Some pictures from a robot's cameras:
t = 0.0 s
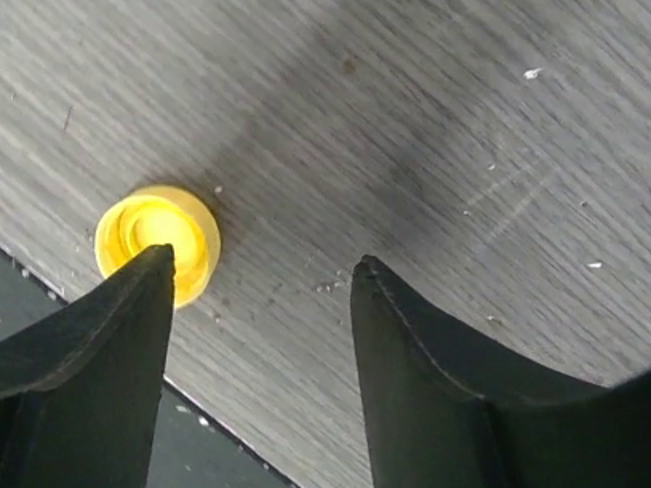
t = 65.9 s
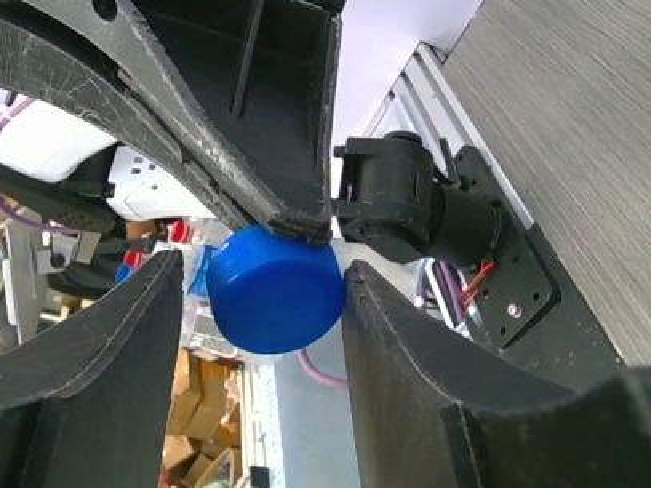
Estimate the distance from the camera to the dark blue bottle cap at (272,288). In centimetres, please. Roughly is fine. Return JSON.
{"estimate_cm": 13}
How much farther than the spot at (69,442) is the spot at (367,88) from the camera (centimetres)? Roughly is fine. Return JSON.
{"estimate_cm": 72}
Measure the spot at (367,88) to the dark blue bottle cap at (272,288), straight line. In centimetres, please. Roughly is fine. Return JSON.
{"estimate_cm": 69}
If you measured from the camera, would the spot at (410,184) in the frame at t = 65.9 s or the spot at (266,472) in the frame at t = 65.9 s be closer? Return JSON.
{"estimate": "spot at (410,184) in the frame at t = 65.9 s"}
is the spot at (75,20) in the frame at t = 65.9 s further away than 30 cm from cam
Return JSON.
{"estimate": false}
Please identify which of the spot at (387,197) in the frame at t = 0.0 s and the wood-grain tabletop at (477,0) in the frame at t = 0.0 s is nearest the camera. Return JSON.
{"estimate": "wood-grain tabletop at (477,0) in the frame at t = 0.0 s"}
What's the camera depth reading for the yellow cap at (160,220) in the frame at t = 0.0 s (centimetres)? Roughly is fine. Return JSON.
{"estimate_cm": 15}
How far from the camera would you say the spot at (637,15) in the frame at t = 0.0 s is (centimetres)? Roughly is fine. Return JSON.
{"estimate_cm": 13}
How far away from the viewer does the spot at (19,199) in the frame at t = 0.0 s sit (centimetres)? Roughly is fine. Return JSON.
{"estimate_cm": 16}
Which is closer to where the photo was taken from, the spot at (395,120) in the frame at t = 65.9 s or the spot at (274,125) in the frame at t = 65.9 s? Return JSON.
{"estimate": "spot at (274,125) in the frame at t = 65.9 s"}
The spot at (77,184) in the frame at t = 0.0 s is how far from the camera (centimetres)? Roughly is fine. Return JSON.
{"estimate_cm": 16}
